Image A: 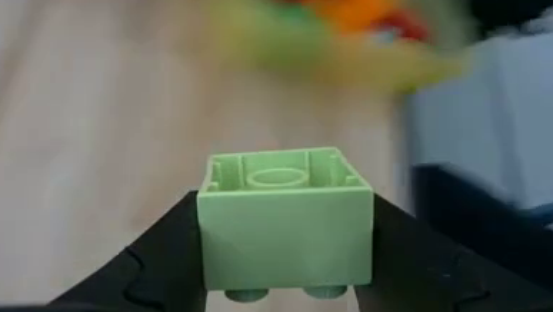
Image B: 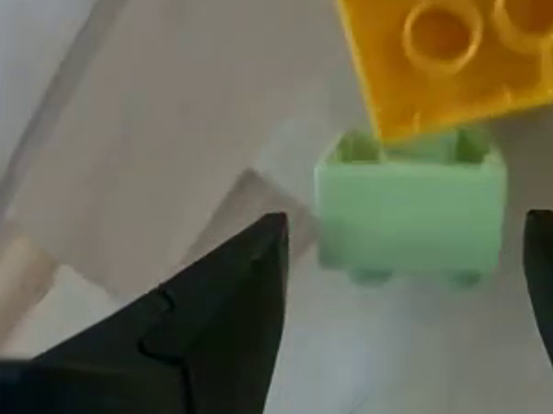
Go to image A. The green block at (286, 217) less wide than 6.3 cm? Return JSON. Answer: {"estimate": true}
